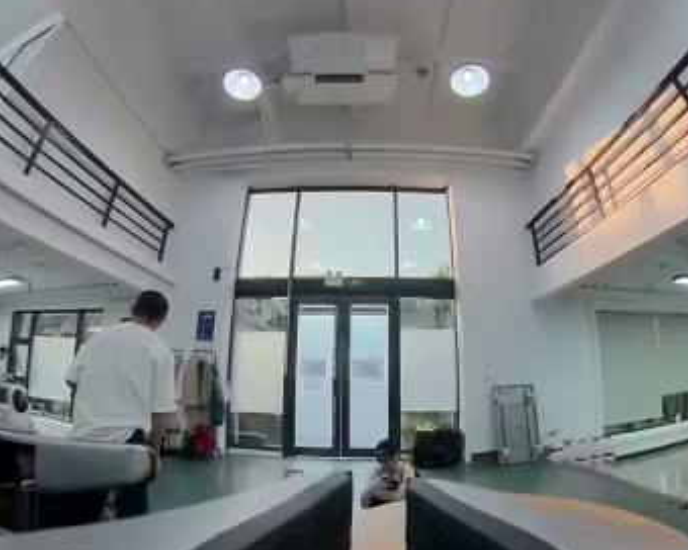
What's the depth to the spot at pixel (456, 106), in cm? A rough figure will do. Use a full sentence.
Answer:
Relative to the camera, the spot at pixel (456, 106) sits at a depth of 480 centimetres.
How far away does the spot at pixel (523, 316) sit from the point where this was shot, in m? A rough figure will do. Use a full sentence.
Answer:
From where the picture was taken, the spot at pixel (523, 316) is about 3.93 metres away.
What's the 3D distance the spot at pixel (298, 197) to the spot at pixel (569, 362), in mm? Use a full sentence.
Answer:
Measured point to point, the spot at pixel (298, 197) and the spot at pixel (569, 362) are 4957 millimetres apart.
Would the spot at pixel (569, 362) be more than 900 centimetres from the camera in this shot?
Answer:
Nope
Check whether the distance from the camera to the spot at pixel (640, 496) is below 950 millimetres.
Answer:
Nope
